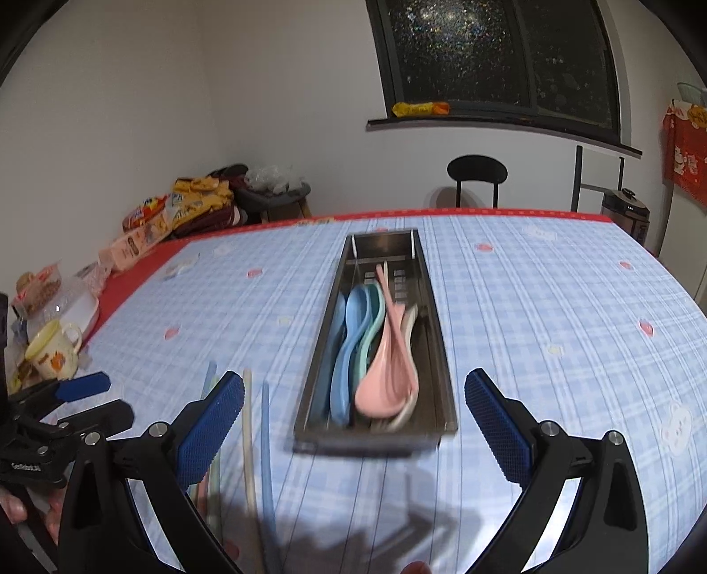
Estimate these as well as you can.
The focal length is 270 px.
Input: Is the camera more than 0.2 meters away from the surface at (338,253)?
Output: yes
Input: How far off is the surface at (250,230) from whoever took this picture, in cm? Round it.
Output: 61 centimeters
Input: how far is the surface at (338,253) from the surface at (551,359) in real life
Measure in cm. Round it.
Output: 33 centimeters
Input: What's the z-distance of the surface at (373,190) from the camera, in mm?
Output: 1238 millimeters
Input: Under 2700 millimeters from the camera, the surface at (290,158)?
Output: yes
